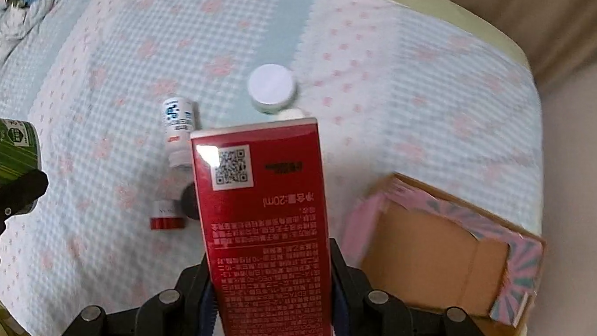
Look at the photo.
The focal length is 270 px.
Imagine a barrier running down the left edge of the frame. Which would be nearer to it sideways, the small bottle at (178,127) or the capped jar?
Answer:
the small bottle
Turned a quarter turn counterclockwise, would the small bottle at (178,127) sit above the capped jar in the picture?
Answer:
no
